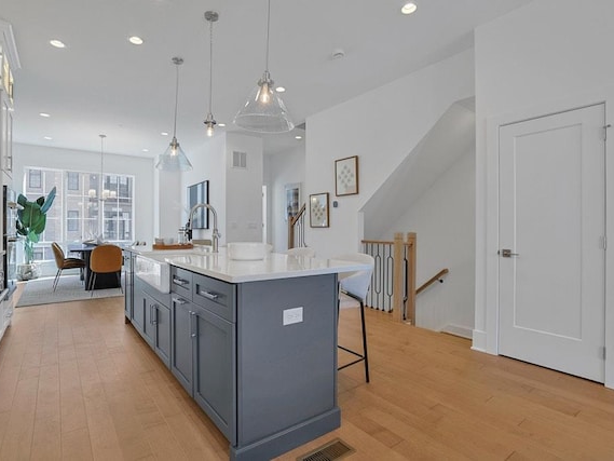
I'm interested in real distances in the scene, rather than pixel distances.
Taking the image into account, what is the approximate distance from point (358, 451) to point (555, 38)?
3350mm

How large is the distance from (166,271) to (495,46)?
3.43 metres

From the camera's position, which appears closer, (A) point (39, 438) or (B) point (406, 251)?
(A) point (39, 438)

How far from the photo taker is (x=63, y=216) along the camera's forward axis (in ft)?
26.6

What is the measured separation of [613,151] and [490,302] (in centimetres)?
149

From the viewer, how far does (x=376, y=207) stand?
5.03 metres

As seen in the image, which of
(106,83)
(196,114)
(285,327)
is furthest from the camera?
(196,114)

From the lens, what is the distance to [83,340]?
341 centimetres

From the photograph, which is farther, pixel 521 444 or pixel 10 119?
pixel 10 119

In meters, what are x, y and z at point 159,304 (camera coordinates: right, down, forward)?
(-1.18, 0.59, 2.66)

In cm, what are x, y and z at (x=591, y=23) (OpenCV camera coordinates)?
(212, -155, 260)

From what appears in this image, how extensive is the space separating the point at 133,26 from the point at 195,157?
5.12 m

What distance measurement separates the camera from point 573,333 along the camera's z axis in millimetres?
2697

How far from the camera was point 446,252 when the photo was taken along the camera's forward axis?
5435 mm

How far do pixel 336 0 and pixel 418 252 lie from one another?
13.1 feet

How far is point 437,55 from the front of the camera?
3.80 metres

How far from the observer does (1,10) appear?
2869 mm

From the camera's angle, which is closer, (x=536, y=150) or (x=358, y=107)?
(x=536, y=150)

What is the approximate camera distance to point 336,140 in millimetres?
5298

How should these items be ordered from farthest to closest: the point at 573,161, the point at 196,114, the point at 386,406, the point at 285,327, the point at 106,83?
the point at 196,114, the point at 106,83, the point at 573,161, the point at 386,406, the point at 285,327

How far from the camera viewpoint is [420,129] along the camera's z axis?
13.6 ft

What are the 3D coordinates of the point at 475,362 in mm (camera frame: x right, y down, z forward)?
(1438, 1128, 2945)

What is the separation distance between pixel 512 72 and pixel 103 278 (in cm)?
680
